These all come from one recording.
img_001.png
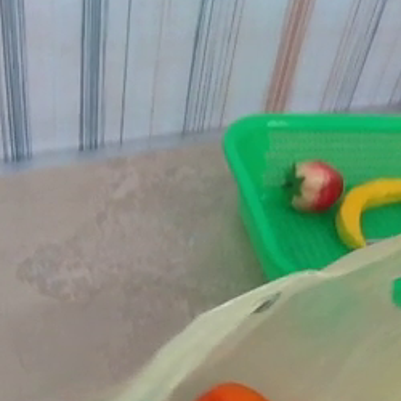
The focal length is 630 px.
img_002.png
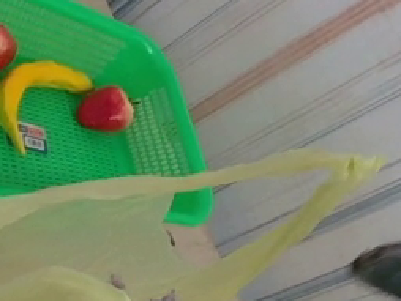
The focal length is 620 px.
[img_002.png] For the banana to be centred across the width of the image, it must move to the right.
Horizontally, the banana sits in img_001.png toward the right.
